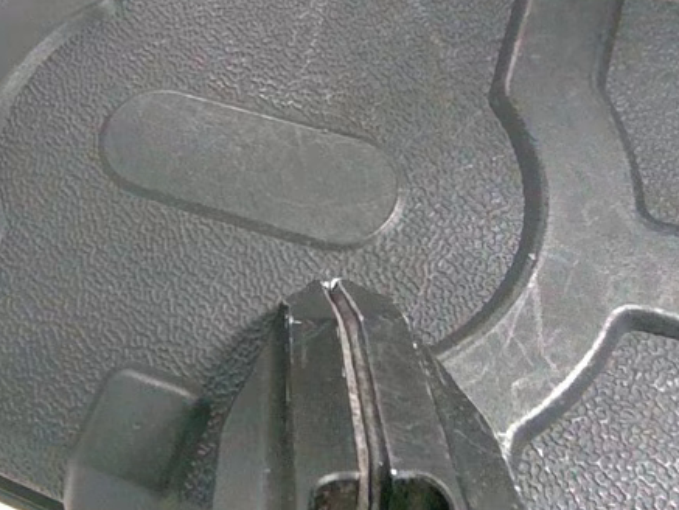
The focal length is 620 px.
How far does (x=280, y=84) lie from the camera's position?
0.121 m

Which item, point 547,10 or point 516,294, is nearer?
point 516,294

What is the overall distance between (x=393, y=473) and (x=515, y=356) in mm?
31

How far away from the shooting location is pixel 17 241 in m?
0.106

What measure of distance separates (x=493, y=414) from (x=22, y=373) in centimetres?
7.7

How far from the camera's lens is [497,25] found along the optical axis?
12.5 cm

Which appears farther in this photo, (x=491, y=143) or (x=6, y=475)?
(x=491, y=143)

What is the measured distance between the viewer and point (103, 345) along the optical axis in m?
0.101

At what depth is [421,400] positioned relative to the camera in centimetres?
10.3

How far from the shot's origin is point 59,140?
115mm

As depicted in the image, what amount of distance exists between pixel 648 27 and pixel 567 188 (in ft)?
0.133

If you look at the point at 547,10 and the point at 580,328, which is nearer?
the point at 580,328

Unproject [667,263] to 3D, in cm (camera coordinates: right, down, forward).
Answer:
(5.5, 0.2, 10.8)

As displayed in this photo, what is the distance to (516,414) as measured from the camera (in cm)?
9.5

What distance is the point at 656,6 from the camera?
12.8 cm

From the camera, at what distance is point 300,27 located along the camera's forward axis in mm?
126

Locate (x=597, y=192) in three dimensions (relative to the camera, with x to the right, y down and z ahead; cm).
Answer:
(4.5, -1.1, 11.2)

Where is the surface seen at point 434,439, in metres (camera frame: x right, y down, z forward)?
(0.014, 0.028, 0.092)

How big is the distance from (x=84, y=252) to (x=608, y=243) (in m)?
0.091

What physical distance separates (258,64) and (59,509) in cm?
9.3
